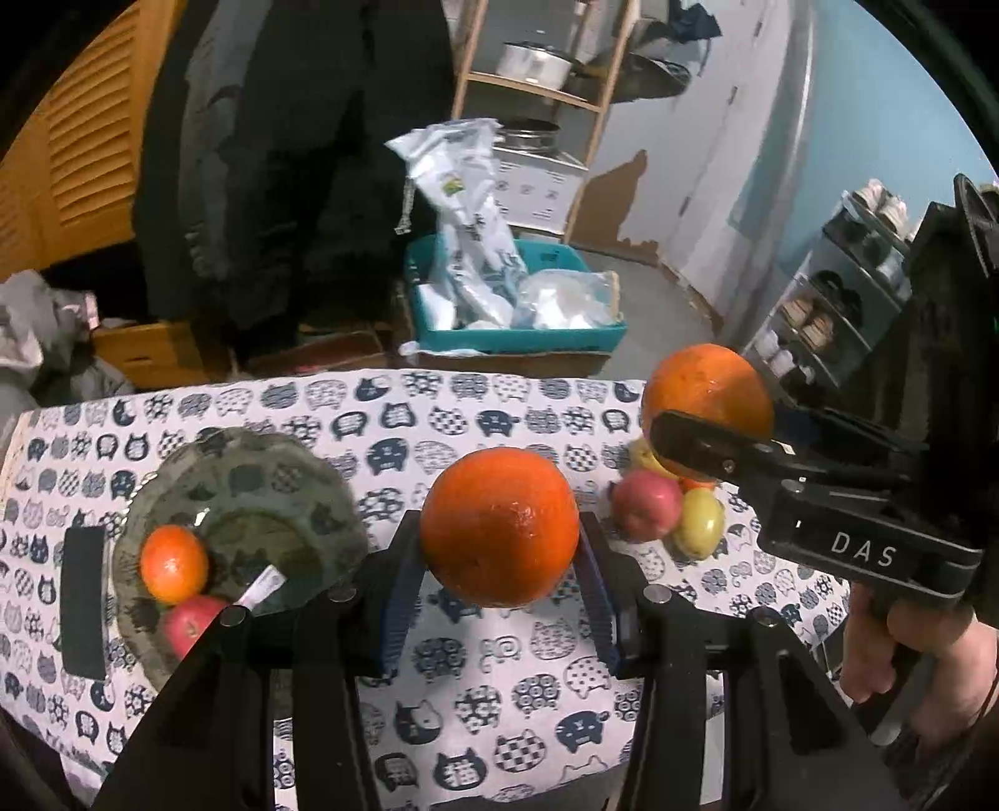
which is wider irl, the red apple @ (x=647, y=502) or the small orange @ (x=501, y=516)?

red apple

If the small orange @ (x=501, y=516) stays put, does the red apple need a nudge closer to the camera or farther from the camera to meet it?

closer

